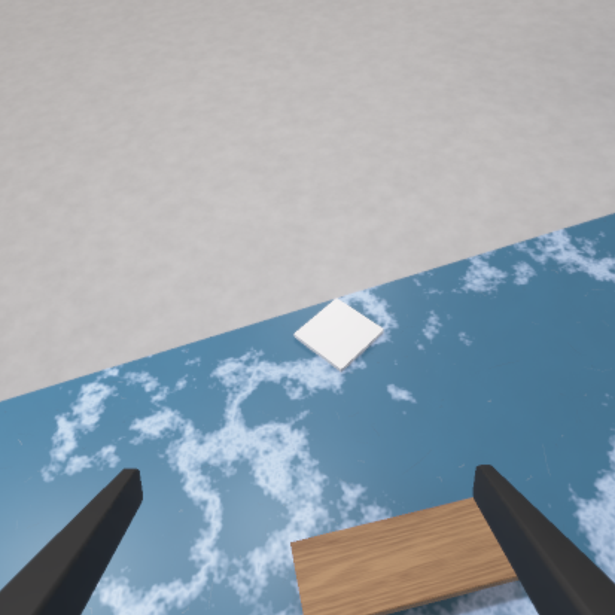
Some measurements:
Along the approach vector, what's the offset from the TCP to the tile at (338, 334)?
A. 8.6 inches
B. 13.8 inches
A
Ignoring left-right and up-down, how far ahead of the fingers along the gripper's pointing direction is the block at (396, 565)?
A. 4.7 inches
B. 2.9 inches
B
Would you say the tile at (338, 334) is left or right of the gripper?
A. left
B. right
B
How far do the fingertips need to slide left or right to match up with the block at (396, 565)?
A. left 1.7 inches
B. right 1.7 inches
B
